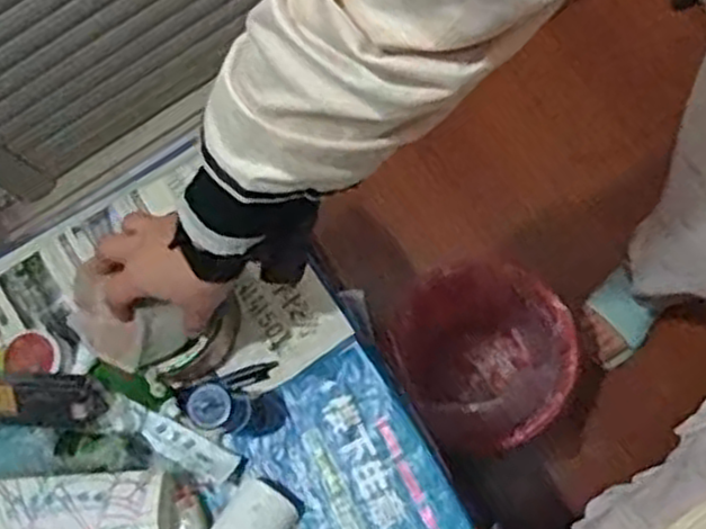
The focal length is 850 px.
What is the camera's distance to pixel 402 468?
70.0cm

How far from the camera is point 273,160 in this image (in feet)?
1.458

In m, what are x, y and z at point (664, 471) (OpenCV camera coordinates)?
(0.308, 0.204, 0.825)

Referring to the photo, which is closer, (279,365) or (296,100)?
(296,100)

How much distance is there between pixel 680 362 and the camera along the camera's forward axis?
1200mm

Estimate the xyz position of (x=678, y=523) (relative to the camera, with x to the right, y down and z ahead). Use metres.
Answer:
(0.282, 0.225, 0.725)

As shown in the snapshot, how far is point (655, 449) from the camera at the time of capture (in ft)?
3.838

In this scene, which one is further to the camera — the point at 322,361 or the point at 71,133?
the point at 71,133

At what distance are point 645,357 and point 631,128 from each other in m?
0.380

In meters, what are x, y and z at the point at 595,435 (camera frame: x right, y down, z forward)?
(0.350, 0.247, 1.213)

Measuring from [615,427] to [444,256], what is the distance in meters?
0.363

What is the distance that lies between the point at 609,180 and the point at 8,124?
91.0 centimetres

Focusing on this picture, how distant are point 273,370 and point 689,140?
0.403 metres

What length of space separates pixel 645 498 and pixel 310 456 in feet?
1.066

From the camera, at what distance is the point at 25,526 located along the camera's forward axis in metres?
0.659

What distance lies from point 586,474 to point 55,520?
2.569 ft

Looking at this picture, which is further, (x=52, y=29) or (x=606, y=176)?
(x=606, y=176)

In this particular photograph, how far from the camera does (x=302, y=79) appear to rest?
398 mm

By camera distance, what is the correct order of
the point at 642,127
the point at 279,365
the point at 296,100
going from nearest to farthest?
1. the point at 296,100
2. the point at 279,365
3. the point at 642,127

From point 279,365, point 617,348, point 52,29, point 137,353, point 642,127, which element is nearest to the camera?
point 137,353

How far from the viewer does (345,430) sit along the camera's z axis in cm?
71.7

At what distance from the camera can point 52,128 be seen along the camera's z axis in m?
1.202

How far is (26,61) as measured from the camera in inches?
42.26
